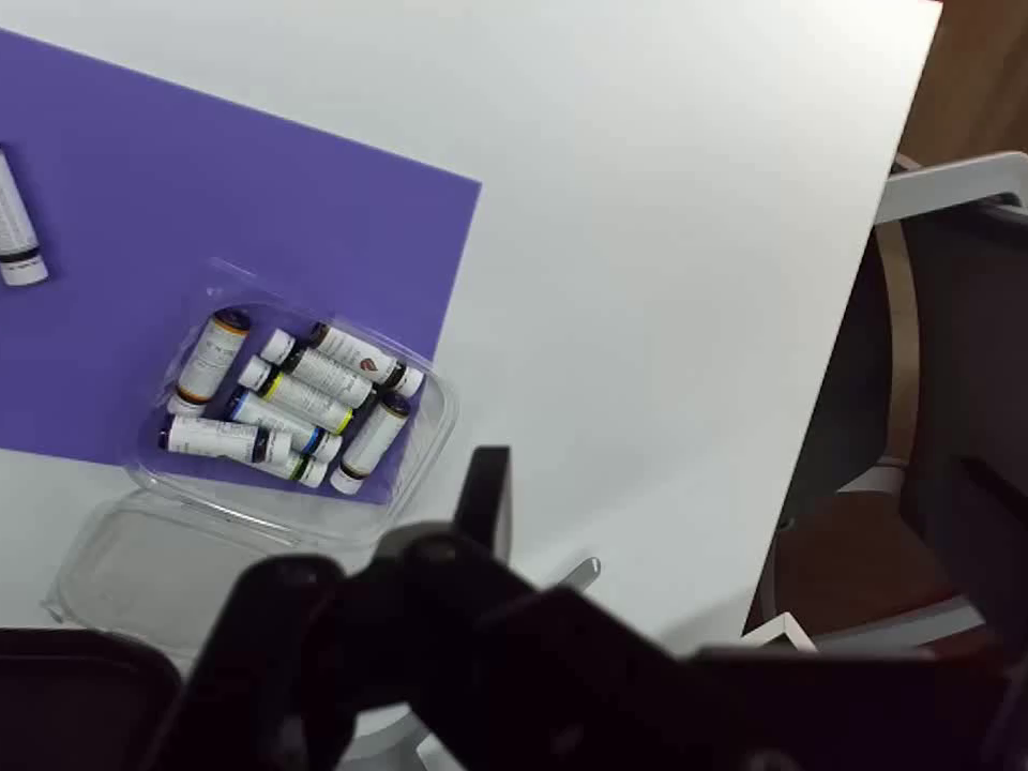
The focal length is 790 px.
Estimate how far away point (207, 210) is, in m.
0.49
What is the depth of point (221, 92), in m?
0.46
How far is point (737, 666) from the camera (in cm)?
9.6
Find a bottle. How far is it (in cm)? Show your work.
Pixel: (334, 344)
Endpoints: (313, 329), (417, 389)
Size in the image = sqrt((417 - 313)**2 + (389 - 329)**2) = 120 px
Real size ~ 8.0 cm
Depth = focal length * real size / size in the image = 790 * 8.0 / 120 = 52.7 cm
